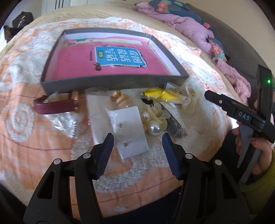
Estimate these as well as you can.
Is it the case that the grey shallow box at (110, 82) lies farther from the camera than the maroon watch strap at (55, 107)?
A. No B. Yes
B.

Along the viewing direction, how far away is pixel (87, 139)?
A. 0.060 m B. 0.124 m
B.

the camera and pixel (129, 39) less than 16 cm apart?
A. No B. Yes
A.

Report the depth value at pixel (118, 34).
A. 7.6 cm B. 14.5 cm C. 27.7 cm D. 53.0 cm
C.

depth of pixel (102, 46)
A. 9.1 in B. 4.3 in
A.

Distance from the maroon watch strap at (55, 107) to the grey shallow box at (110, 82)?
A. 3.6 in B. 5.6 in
A.

